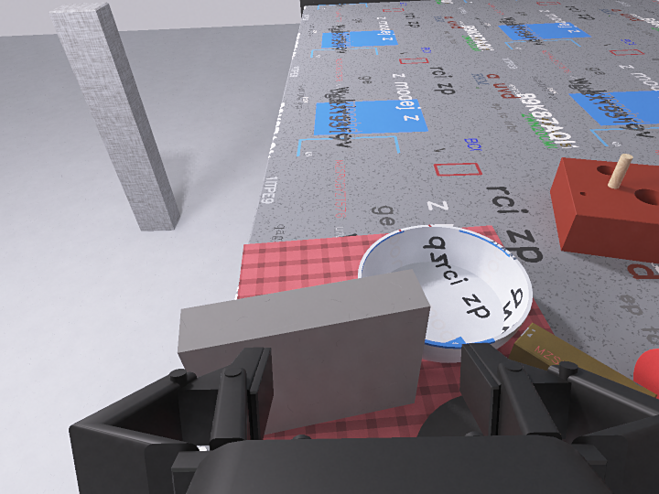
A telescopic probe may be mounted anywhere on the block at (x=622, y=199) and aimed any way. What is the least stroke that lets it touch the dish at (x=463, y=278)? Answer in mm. 73
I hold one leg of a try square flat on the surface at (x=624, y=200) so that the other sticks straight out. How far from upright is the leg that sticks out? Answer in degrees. 0
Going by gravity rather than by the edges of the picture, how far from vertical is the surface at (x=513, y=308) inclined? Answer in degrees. 23
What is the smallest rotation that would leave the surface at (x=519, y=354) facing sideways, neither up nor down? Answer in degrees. 0
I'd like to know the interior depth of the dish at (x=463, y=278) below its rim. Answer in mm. 30
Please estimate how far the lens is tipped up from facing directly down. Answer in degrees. 49
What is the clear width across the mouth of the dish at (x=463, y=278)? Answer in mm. 114
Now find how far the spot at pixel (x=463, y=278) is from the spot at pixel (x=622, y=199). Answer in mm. 150
